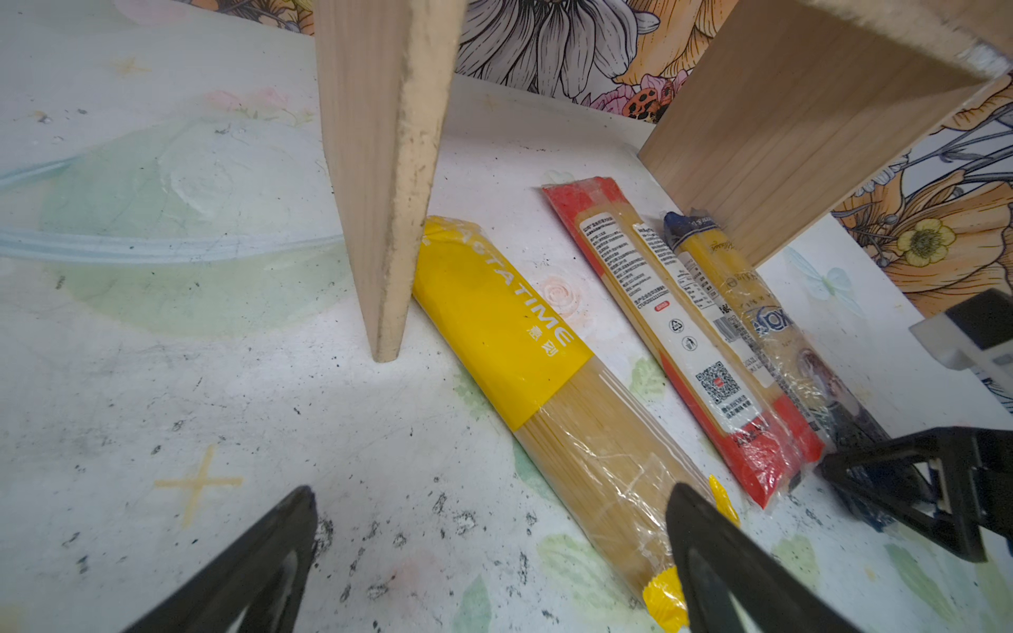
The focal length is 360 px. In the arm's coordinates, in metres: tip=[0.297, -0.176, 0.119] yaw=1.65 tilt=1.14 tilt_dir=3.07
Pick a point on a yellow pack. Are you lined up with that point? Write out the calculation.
Yellow pack: pixel (522, 352)
Spot straight below the gripper: (426, 552)
Error right in the image ≈ 0.043 m
Error up in the image ≈ 0.093 m
Image right, in the arm's axes = (cos(yaw), sin(yaw)) = (cos(1.65), sin(1.65)) = (-0.079, 0.997)
Image up, in the arm's axes = (-sin(yaw), cos(yaw)) = (-0.997, -0.079)
Move = error right × image right + error up × image up = 0.043 × (-0.079, 0.997) + 0.093 × (-0.997, -0.079) = (-0.096, 0.036) m
Target = tip + move = (0.297, -0.176) + (-0.096, 0.036) = (0.201, -0.140) m
Distance to move = √((-0.096)² + 0.036²) = 0.103 m
Lined up (within 0.02 m)? 0.103 ≥ 0.02, so no
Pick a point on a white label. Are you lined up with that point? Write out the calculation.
White label: pixel (694, 354)
Spot straight below the gripper: (426, 552)
Error right in the image ≈ 0.183 m
Error up in the image ≈ 0.116 m
Image right, in the arm's axes = (cos(yaw), sin(yaw)) = (cos(1.65), sin(1.65)) = (-0.079, 0.997)
Image up, in the arm's axes = (-sin(yaw), cos(yaw)) = (-0.997, -0.079)
Move = error right × image right + error up × image up = 0.183 × (-0.079, 0.997) + 0.116 × (-0.997, -0.079) = (-0.130, 0.173) m
Target = tip + move = (0.297, -0.176) + (-0.130, 0.173) = (0.167, -0.003) m
Distance to move = √((-0.130)² + 0.173²) = 0.216 m
Lined up (within 0.02 m)? 0.216 ≥ 0.02, so no
